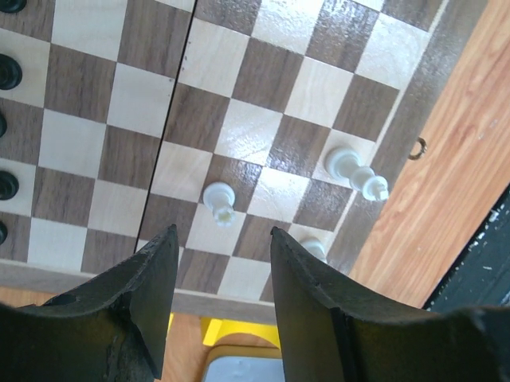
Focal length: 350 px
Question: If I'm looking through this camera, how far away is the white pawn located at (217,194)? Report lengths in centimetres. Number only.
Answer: 19.6

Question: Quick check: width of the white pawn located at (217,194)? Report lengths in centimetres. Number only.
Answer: 1.7

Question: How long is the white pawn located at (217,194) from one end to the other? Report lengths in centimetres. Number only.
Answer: 2.4

